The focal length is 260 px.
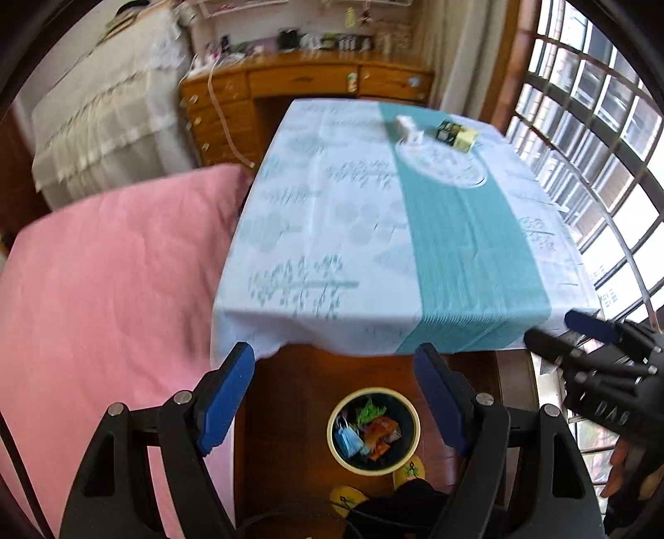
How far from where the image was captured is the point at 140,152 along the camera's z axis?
3.111 ft

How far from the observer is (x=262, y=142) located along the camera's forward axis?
1.144 metres

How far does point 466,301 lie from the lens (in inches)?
11.29

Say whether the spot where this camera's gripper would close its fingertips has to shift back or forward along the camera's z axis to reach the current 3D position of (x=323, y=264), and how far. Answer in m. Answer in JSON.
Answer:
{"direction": "forward", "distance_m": 0.181}

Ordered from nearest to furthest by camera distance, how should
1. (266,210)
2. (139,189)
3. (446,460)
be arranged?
(266,210) → (139,189) → (446,460)

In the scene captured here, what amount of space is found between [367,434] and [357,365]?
0.910 feet

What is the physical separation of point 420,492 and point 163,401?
0.716 metres

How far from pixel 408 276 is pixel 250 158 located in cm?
123.1

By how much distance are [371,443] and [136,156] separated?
1.665 m

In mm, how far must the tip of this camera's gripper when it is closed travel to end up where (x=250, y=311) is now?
178

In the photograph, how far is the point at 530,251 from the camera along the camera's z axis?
0.334 meters

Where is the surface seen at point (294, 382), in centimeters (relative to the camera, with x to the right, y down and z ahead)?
(-12.7, 35.9, 85.0)

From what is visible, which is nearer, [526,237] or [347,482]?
[526,237]

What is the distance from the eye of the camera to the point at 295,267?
309mm

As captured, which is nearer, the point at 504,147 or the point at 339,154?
the point at 339,154

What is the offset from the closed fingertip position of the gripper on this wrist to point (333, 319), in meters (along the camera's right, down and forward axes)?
(0.004, 0.009, 0.152)

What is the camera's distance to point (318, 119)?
533 millimetres

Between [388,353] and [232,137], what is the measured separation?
1.244 metres

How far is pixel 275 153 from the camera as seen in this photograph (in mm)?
447

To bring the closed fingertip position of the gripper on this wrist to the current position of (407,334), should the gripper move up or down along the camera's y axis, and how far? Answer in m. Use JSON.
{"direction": "down", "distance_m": 0.035}

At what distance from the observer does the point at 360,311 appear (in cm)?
28.1

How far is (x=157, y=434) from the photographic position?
58 mm

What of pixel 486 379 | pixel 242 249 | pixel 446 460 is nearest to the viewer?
pixel 242 249

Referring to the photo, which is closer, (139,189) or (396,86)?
(139,189)

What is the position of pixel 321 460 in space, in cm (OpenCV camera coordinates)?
(-3.3, 60.7, 70.5)

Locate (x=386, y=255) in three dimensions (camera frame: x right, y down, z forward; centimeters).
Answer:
(7.2, -3.2, 32.0)

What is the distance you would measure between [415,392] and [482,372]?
305mm
